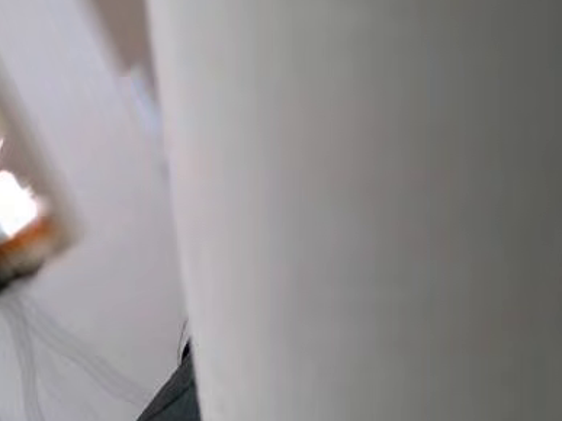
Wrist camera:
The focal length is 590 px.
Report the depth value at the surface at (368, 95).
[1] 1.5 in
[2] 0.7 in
1
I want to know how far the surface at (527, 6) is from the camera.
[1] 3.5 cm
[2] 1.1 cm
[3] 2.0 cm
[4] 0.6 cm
1
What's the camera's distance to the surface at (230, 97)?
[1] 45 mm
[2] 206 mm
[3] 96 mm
1
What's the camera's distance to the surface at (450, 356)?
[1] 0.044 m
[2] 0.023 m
1
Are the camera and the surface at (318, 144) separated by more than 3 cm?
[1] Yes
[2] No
1
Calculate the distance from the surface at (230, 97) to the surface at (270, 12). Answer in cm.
0.7 cm
